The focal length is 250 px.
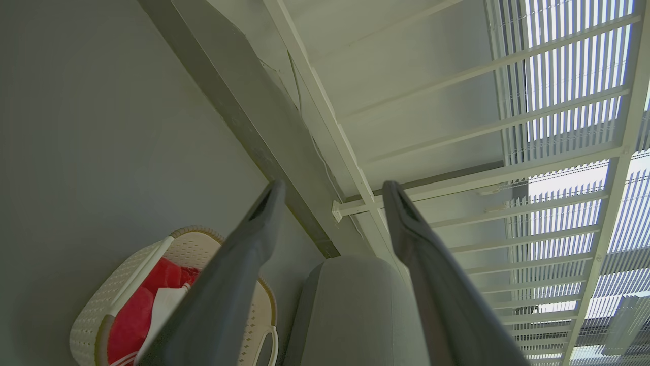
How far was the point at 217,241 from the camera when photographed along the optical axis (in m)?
0.406
